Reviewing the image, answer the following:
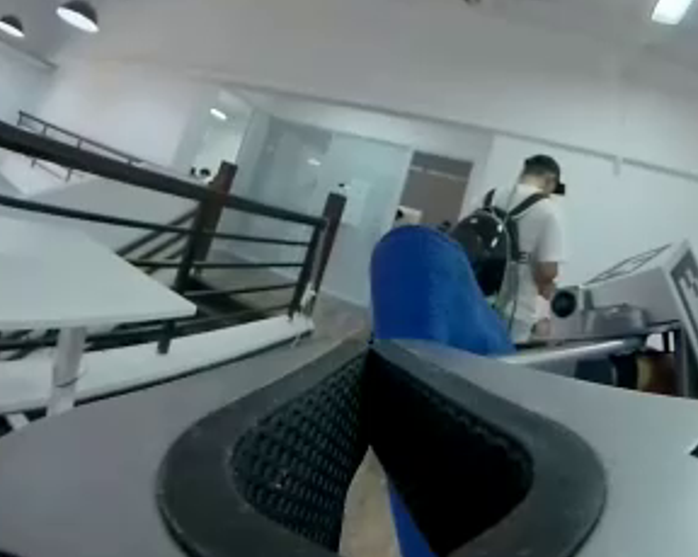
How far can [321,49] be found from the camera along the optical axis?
3.59m

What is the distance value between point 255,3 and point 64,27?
499.4 centimetres

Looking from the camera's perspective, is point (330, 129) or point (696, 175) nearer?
point (696, 175)

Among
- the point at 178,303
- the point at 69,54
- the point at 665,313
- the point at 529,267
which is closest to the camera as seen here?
the point at 665,313

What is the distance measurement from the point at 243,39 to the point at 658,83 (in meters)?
4.85

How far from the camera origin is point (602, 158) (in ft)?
9.20

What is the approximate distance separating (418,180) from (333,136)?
5.197 ft

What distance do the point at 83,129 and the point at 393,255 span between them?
7.14 meters

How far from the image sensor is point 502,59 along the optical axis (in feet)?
9.76

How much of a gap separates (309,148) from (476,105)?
3336 millimetres

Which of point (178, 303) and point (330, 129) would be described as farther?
point (330, 129)

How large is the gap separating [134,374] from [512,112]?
352.8cm

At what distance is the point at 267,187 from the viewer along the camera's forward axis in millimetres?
6060

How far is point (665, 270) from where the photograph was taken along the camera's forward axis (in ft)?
0.54

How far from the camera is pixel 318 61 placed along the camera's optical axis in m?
3.62

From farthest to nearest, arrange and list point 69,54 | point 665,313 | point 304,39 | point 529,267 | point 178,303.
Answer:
point 69,54 > point 304,39 > point 529,267 > point 178,303 > point 665,313

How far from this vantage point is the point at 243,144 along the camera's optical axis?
5660 mm

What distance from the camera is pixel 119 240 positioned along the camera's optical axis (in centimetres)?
331.8

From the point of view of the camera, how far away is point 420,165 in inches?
211.80

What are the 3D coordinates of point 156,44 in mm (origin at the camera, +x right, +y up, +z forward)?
(-3016, 3337, 4393)

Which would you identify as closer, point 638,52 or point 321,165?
point 638,52

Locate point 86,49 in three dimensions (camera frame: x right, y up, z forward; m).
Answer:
(-4.904, 3.777, 4.931)

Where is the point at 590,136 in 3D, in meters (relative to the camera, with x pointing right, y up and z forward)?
(2.233, 1.182, 2.790)
